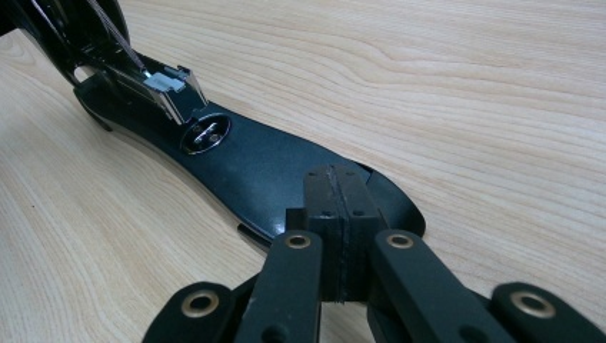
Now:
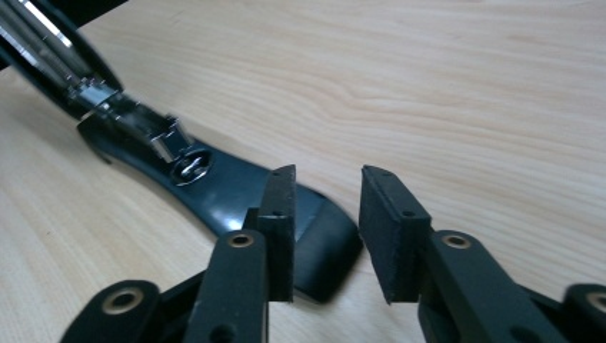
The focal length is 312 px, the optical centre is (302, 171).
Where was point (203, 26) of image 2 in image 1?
out of view
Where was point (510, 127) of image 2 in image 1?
[593, 90]
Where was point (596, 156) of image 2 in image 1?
out of view
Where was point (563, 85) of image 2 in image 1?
out of view
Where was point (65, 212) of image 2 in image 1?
[53, 183]
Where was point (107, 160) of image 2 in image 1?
[107, 127]
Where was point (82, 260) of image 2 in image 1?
[69, 238]
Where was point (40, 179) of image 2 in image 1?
[29, 147]
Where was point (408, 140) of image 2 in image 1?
[460, 106]
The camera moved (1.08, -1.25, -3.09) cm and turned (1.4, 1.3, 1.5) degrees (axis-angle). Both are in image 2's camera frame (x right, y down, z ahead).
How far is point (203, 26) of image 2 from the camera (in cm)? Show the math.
Same point in image 1: out of view, so can't triangulate
Depth ≈ 36.1 cm
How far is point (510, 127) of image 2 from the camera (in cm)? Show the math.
Same point in image 1: (593, 90)
Lens distortion: small
Without the rotation = (593, 90) rotated by (-1.4, -1.3, -1.5) degrees = (576, 92)
Disparity in x = 576 - 510 = 66 px
Pixels from centre = 576 - 302 = 274 px
Depth = (focal length * move right - pixels from centre * move ahead) / disparity = (312 * 1.08 - 274 * (-3.09)) / 66 = (336.96 - (-846.66)) / 66 = 1183.62 / 66 = 17.9 cm
